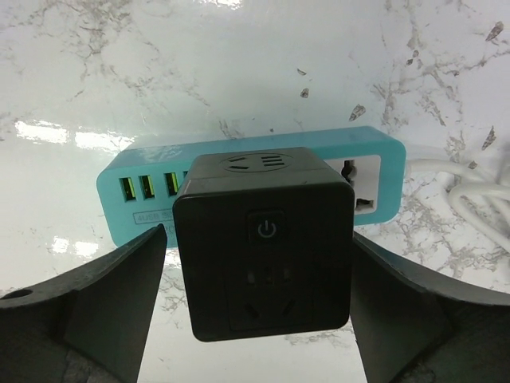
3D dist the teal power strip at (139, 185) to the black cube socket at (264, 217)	8.2 cm
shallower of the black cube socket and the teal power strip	the black cube socket
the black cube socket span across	5.7 cm
